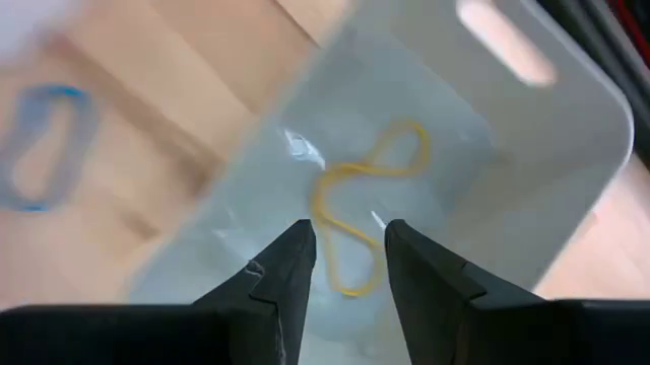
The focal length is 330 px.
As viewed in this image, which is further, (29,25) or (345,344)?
(345,344)

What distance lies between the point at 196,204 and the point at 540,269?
181mm

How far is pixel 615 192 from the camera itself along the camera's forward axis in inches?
9.40

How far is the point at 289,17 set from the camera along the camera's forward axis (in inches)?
7.82

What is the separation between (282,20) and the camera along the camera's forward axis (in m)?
0.198

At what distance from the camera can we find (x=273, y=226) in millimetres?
203

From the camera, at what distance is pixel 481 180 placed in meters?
0.210

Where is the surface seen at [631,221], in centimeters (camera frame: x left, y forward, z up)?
(-22.6, 24.2, -3.0)

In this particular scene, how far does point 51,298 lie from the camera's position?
18.9 centimetres

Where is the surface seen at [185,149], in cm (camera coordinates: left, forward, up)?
(8.2, 19.5, 1.8)

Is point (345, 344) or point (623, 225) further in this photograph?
point (623, 225)

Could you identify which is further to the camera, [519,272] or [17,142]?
[17,142]

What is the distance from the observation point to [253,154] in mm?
199

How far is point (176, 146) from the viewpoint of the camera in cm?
19.4

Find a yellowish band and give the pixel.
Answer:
[348, 228]

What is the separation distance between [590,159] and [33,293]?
0.301 meters

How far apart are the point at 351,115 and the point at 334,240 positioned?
80 millimetres

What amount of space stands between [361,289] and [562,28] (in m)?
0.216
